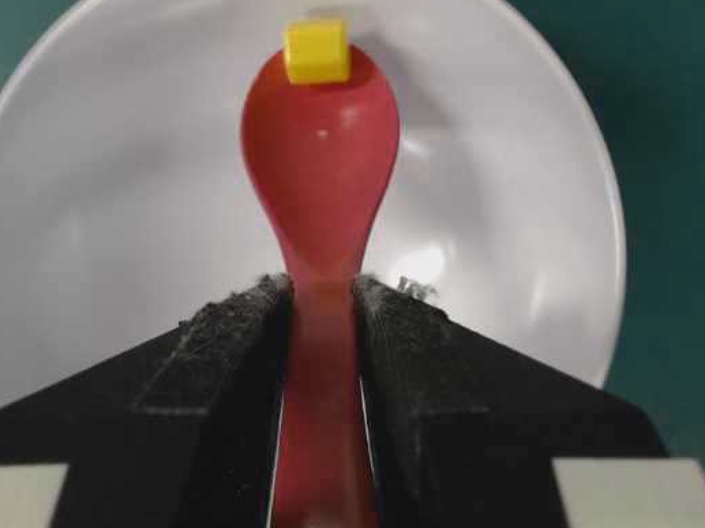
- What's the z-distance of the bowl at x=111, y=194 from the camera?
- 23.5 centimeters
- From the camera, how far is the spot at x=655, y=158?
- 25.7 centimeters
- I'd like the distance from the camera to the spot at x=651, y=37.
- 25.8 centimeters
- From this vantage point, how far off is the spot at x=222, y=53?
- 23.1 centimeters
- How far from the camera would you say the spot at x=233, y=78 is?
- 23.8 centimeters
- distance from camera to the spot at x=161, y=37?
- 22.1 centimeters
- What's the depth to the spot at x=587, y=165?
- 20.0 centimeters
